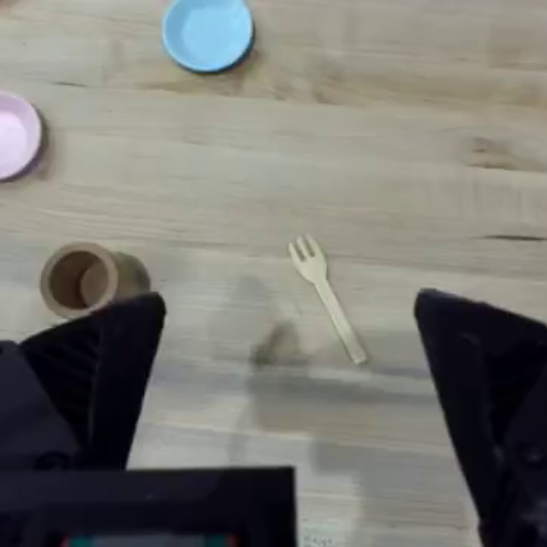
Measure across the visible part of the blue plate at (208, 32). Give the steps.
True size ~ 7.9 cm
Edges: (163, 36), (254, 36)
Size in the image = 254 - 163 = 91 px
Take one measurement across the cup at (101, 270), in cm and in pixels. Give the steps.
True size ~ 7.9 cm
Edges: (42, 291), (137, 259)
Size in the image = sqrt((137 - 42)**2 + (291 - 259)**2) = 100 px
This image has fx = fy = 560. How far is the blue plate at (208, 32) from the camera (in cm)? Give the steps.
Distance = focal length * true size / size in the image = 560 * 7.9 / 91 = 48.6 cm
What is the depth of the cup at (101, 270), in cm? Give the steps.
Distance = focal length * true size / size in the image = 560 * 7.9 / 100 = 44.2 cm
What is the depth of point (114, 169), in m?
0.48
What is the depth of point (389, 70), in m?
0.48
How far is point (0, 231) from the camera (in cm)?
47.1
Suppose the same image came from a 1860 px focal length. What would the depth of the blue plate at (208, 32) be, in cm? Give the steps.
Distance = focal length * true size / size in the image = 1860 * 7.9 / 91 = 161.5 cm
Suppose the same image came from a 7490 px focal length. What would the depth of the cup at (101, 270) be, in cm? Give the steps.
Distance = focal length * true size / size in the image = 7490 * 7.9 / 100 = 591.7 cm
